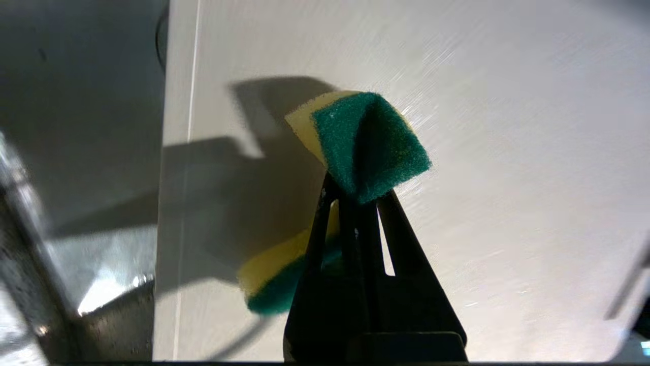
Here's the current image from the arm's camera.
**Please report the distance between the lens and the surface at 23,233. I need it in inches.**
12.8 in

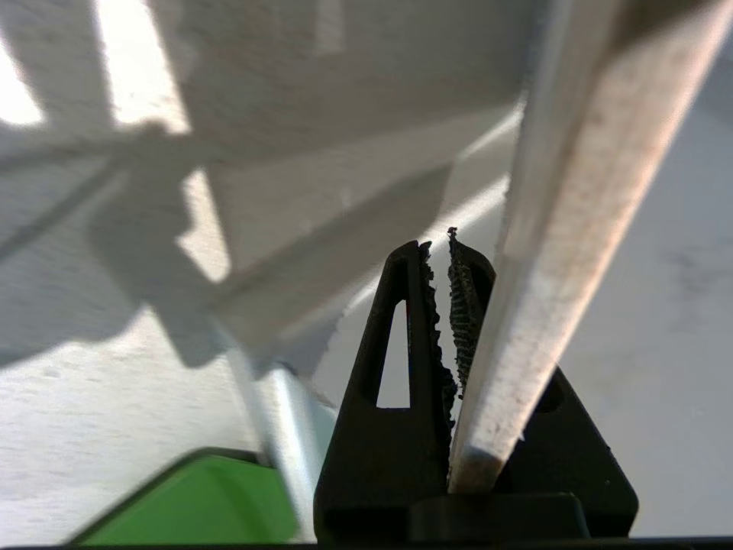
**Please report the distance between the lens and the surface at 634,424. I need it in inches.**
9.7 in

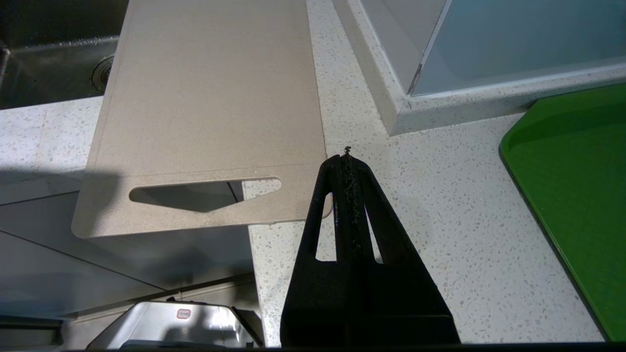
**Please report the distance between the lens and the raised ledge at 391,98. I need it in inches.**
12.9 in

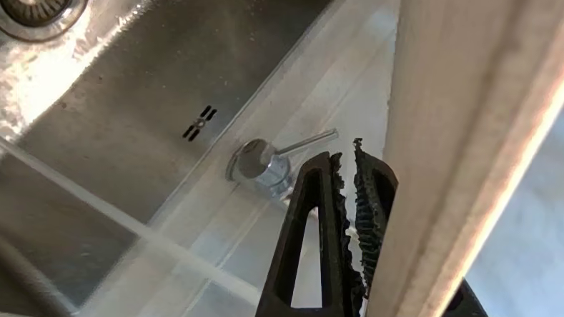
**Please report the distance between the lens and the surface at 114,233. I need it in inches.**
19.5 in

